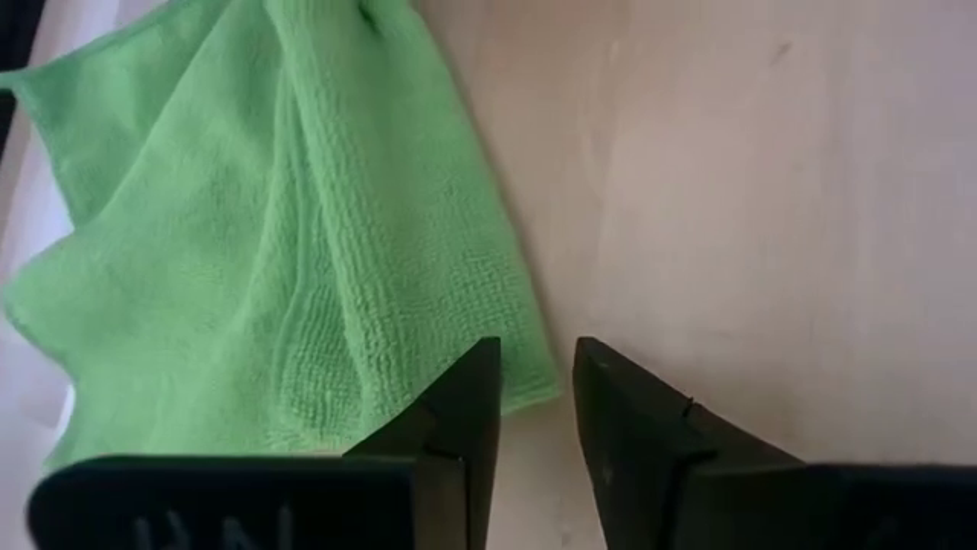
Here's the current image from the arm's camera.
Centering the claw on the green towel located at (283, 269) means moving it 7.6 cm left and 0.5 cm up.
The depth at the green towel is 15.6 cm.
